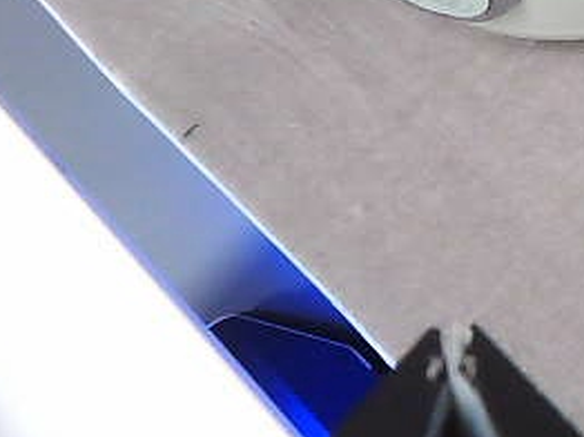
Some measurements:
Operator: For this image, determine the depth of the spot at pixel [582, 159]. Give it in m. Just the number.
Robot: 0.428
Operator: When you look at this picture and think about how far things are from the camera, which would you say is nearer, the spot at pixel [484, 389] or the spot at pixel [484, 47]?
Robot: spot at pixel [484, 389]
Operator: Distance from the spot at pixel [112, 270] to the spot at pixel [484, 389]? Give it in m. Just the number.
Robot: 0.385
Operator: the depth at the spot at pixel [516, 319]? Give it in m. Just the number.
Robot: 0.420
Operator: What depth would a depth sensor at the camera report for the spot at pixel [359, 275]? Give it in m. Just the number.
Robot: 0.444
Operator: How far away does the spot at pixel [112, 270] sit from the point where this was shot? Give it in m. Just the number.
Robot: 0.480
